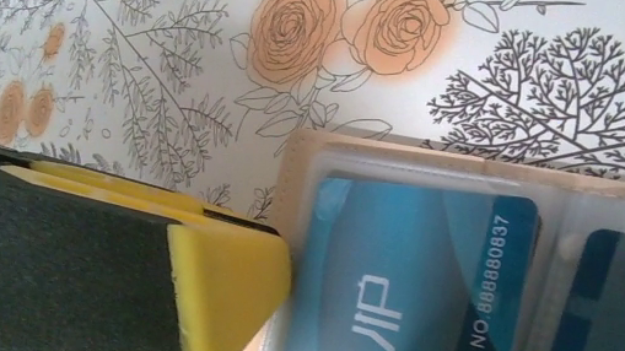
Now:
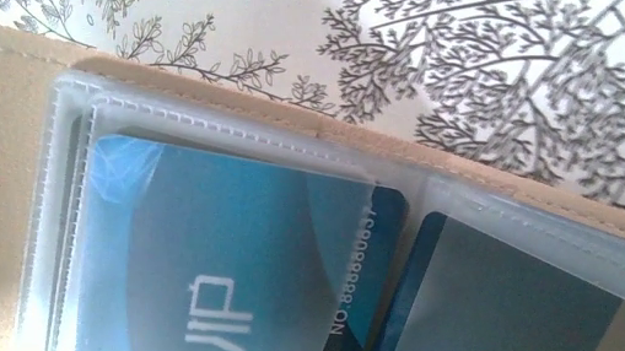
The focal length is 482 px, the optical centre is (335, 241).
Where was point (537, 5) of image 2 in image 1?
out of view
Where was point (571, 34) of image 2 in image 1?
out of view
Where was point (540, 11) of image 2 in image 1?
out of view
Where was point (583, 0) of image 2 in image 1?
out of view
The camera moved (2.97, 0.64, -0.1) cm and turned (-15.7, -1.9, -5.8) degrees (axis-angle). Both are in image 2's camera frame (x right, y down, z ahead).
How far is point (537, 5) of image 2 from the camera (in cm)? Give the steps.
Same point in image 1: out of view, so can't triangulate
Depth: about 8.7 cm
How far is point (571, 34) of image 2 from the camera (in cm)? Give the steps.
Same point in image 1: out of view, so can't triangulate
Depth: about 8.3 cm
